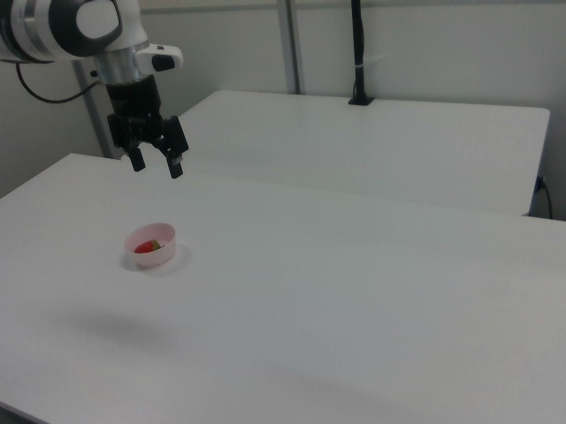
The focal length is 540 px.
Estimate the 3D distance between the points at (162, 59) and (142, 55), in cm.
2.9
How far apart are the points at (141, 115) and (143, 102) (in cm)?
2.1
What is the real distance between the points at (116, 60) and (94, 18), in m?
0.088
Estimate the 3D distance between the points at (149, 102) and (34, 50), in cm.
17.7
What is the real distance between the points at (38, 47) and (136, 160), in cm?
27.0
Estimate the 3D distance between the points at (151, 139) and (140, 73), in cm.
10.6
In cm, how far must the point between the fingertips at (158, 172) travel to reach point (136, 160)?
4.8
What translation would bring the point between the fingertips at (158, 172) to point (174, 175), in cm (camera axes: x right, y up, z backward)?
3.5, -0.7, 3.6
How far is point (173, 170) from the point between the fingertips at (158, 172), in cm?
5.2
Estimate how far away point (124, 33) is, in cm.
77.2
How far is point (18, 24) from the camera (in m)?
0.696
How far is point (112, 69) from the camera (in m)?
0.789
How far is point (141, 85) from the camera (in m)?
0.820
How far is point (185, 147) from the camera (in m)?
0.861
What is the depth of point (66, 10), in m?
0.674
